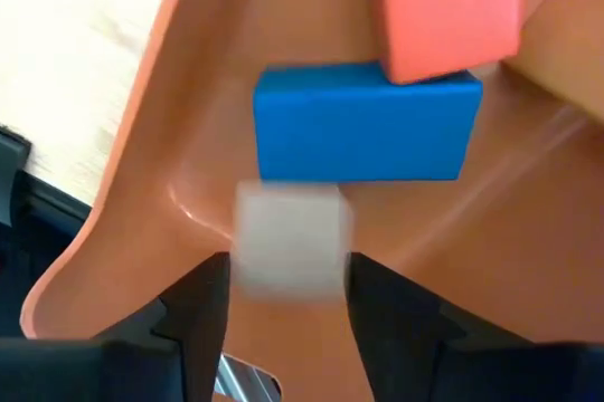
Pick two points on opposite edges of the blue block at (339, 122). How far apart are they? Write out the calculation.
Actual size ≈ 5.8 cm
Edge pixels: (255, 125), (473, 119)
Size in pixels = √((473 - 255)² + (125 - 119)²) = 218 px
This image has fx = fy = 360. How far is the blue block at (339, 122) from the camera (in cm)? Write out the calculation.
Depth = focal length × actual size / size in pixels = 360 × 5.8 / 218 = 9.6 cm
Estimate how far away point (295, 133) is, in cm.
10.4
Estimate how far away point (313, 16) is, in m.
0.12
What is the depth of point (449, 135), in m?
0.10
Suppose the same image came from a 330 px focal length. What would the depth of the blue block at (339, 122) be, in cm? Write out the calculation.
Depth = focal length × actual size / size in pixels = 330 × 5.8 / 218 = 8.8 cm
